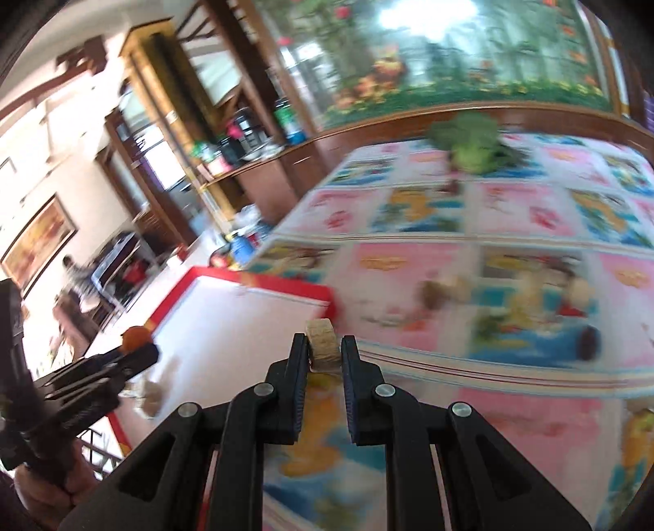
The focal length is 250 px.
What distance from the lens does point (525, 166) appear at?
0.287m

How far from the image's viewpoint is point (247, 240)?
169.0cm

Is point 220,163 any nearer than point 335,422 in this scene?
No

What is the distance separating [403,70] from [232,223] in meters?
1.708

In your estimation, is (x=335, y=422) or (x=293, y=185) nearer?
(x=335, y=422)

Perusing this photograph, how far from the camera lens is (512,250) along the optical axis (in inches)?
7.84

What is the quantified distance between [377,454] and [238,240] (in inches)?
66.10

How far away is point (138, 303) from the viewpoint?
2.660 meters

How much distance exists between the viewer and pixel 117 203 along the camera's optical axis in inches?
133.46

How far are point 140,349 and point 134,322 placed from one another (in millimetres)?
3053

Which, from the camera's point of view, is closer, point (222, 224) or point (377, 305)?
point (377, 305)

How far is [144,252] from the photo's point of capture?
3.086 meters

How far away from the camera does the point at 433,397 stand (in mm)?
146

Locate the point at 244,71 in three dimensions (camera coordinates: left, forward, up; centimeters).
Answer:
(48.6, 109.3, 124.5)

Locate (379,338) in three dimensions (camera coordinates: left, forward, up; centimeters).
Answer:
(-4.6, 20.3, -5.1)

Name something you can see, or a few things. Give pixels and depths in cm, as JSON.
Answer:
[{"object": "pale fruit chunk", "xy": [323, 345], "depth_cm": 11.6}]

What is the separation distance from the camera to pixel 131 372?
133 mm

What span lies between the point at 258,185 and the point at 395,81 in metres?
1.073
